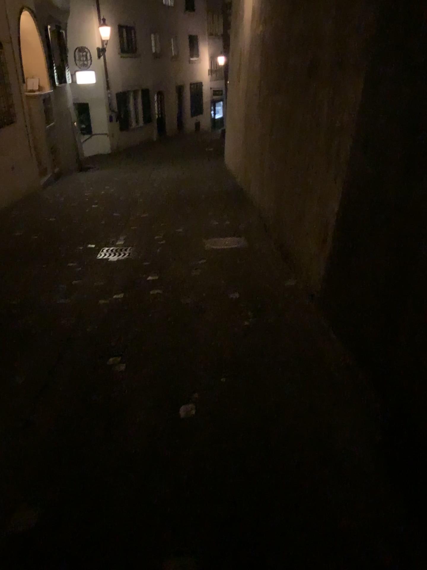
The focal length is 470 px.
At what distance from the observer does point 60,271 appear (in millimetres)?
4602

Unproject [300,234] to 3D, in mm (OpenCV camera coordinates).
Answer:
(735, -376, 3945)

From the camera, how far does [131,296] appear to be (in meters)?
3.93

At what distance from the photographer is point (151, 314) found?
3545 mm

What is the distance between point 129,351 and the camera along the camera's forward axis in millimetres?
2977

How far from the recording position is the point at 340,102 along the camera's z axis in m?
2.79

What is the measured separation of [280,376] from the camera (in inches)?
101

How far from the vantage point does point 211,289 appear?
3977 mm

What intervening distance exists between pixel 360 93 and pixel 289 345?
1.48m

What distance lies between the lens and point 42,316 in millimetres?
3586

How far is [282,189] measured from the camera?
4676mm

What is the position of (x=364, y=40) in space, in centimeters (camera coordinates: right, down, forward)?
(75, -118, 233)

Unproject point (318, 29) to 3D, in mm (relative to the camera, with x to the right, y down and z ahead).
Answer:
(734, -1738, 3279)

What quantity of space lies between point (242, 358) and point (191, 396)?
1.57 ft
